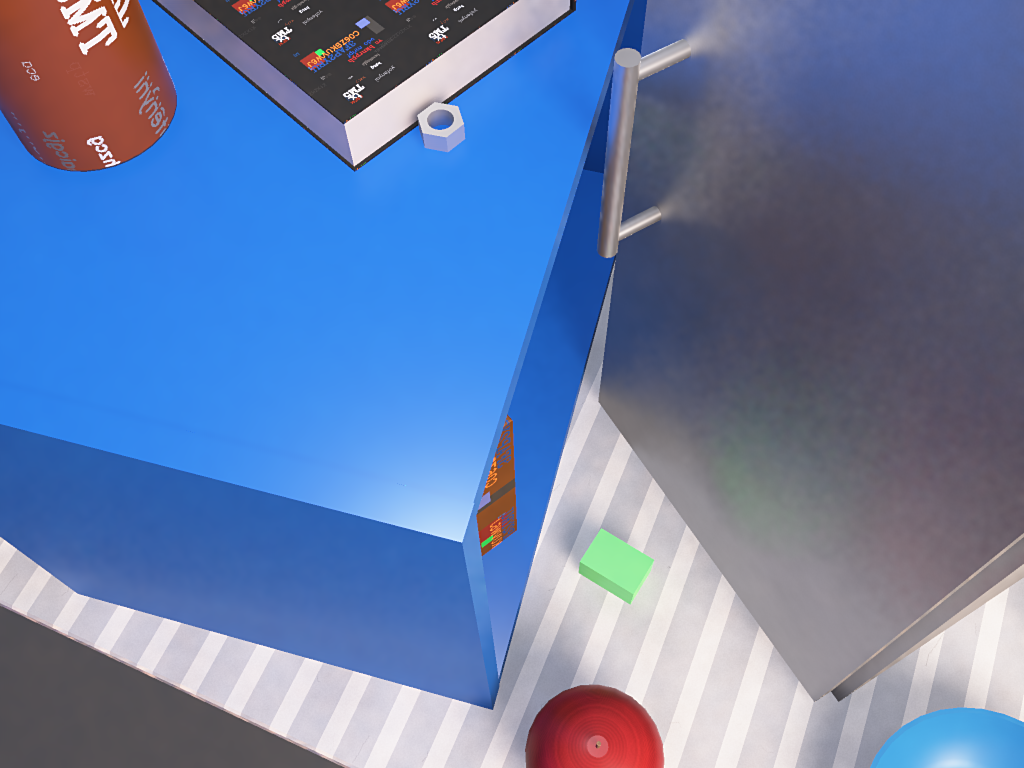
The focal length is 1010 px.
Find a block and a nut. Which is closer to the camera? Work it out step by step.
Block: at (615, 566), depth ≈ 68.0 cm
Nut: at (438, 118), depth ≈ 46.9 cm
Depths: 46.9 < 68.0
Answer: nut
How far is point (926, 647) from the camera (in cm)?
67.5
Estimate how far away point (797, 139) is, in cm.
38.6
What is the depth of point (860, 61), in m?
0.335
